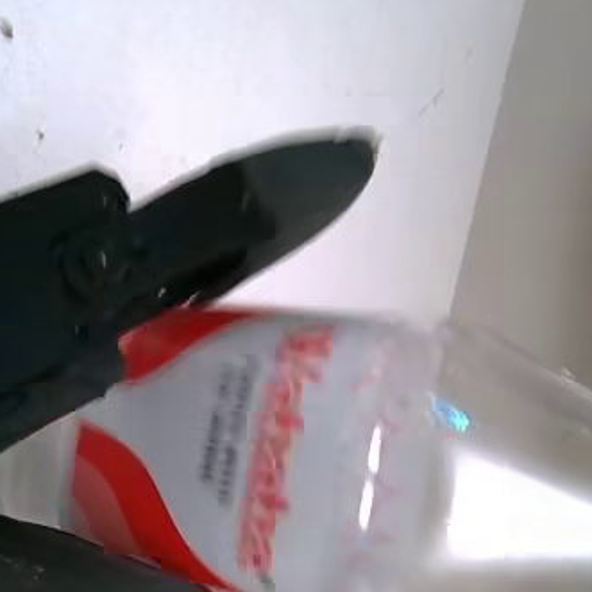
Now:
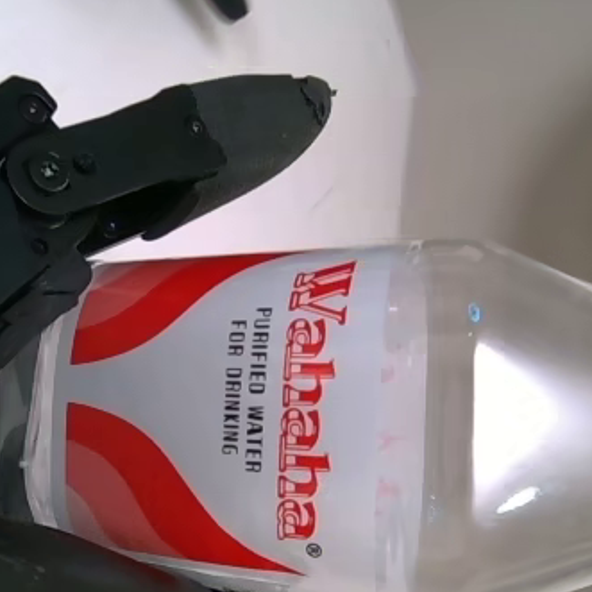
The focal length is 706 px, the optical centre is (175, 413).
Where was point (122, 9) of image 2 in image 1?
out of view
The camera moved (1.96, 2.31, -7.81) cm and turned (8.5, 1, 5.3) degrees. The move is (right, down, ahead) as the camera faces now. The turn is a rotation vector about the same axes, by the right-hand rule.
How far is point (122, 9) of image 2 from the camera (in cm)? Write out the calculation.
In image 1: out of view, so can't triangulate
Depth ≈ 34.3 cm
